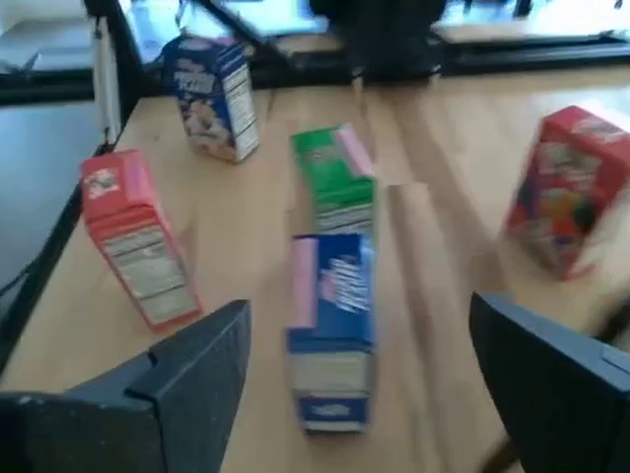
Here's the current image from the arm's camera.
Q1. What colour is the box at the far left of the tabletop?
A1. The box at the far left is red with a white label on its side.

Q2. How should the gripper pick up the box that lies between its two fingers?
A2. It should close gently on the two long sides of the box so that the carton isn't crushed.

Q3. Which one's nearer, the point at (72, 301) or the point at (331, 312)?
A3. point at (331, 312)

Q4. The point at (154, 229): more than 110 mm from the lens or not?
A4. Yes.

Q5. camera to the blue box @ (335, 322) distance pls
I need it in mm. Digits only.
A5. 196

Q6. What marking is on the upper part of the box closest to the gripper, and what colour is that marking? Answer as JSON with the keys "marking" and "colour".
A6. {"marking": "lettering", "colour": "white"}

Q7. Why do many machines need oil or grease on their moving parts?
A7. Oil or grease reduces friction, so the parts wear more slowly and stay cooler.

